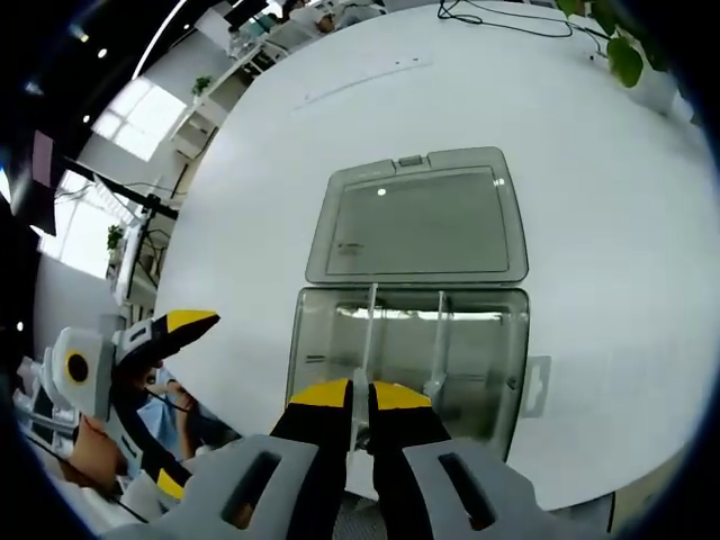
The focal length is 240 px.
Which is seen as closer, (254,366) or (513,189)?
(513,189)

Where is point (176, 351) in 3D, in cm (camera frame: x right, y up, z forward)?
(-16.0, -6.6, 15.3)

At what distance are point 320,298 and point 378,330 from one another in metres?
0.055

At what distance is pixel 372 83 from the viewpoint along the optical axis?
30.1 cm

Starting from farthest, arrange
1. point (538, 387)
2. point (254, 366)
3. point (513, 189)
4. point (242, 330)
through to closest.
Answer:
point (242, 330) → point (254, 366) → point (513, 189) → point (538, 387)

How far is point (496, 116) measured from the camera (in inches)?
7.48

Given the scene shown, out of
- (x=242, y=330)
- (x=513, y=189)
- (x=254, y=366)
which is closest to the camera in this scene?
(x=513, y=189)

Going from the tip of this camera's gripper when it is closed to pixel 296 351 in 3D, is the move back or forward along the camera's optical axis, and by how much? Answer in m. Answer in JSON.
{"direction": "forward", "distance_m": 0.047}

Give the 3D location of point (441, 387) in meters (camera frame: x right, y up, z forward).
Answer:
(0.060, -0.084, 0.157)

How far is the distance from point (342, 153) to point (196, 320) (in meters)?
0.249

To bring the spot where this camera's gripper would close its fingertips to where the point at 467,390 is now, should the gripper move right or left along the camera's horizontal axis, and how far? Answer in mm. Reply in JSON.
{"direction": "right", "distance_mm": 74}

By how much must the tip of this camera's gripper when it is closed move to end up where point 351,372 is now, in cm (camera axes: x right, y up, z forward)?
(-1.2, -2.2, 6.7)

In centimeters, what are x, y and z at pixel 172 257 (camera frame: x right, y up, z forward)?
(-50.5, 4.9, 49.3)

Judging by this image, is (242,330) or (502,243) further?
(242,330)

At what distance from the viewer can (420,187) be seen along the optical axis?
0.616 ft

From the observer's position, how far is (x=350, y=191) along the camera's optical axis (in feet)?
0.710

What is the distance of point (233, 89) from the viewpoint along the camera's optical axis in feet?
8.095

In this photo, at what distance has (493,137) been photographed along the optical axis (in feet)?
0.614

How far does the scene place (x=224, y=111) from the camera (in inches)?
98.74

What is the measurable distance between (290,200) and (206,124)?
4908 mm

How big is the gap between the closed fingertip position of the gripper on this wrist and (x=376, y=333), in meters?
0.070

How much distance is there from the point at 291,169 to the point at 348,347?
263 mm

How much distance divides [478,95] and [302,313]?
0.322m

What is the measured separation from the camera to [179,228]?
519mm

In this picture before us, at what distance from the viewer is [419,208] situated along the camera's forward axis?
182 millimetres

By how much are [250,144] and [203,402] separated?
520 mm

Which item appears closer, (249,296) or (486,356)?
(486,356)
